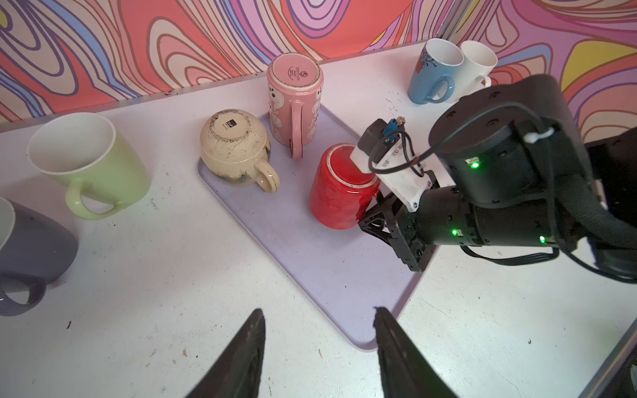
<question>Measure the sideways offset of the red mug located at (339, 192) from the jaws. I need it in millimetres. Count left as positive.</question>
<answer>-26</answer>
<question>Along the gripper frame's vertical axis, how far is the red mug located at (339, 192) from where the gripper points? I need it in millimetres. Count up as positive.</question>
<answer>-31</answer>
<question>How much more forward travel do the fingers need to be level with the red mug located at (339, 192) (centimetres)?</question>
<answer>18.2</answer>
